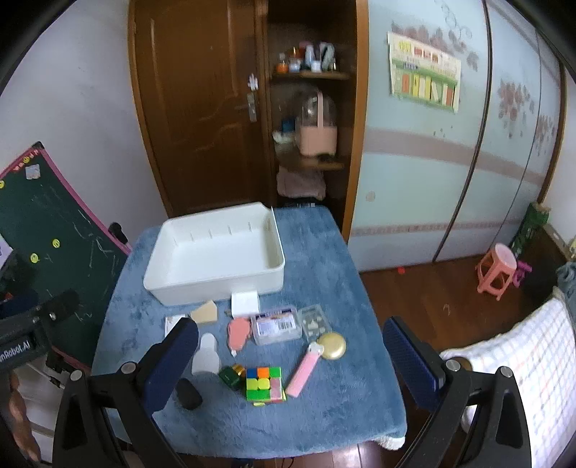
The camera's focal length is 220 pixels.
> How far from the camera would you say the surface at x=301, y=193 is? Roughly is fine. Answer in a sentence.
In this image, the depth of the surface at x=301, y=193 is roughly 119 cm.
> depth from camera for the black plug located at x=189, y=393
Roughly is fine. Answer in a sentence.
The black plug located at x=189, y=393 is at a depth of 30 cm.
> Checking: how far is the tan wedge located at x=205, y=312 from my camera right now? Roughly is fine. Answer in a sentence.
The depth at the tan wedge located at x=205, y=312 is 42 cm.
> How far from the camera would you say the gold disc located at x=333, y=346 is? Roughly is fine. Answer in a sentence.
Measured from the camera, the gold disc located at x=333, y=346 is 36 cm away.
> What distance is the desk located at x=324, y=414 from the camera at? Roughly is fine. Answer in a sentence.
Looking through the camera, the desk located at x=324, y=414 is about 29 cm away.
> For this image, determine the depth of the white charger located at x=246, y=302. Roughly is fine. Answer in a sentence.
By my estimate, the white charger located at x=246, y=302 is 42 cm from the camera.
> Does the white tray located at x=216, y=288 lie farther from the camera than the pink stick located at x=301, y=374?
Yes.
> i need the depth for the cube located at x=265, y=383
Roughly is fine. Answer in a sentence.
Looking through the camera, the cube located at x=265, y=383 is about 29 cm away.
